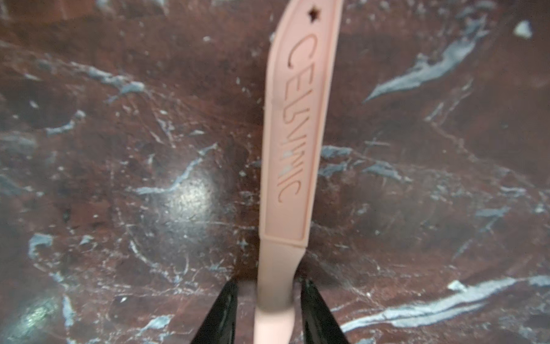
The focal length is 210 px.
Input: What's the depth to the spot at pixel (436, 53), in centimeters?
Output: 6.6
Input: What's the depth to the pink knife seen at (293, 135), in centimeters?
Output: 7.0
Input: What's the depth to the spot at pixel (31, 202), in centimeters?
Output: 7.7
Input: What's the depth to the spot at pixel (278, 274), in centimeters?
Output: 9.0
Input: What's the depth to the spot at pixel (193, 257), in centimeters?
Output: 9.0
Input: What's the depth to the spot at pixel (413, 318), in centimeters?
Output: 11.1
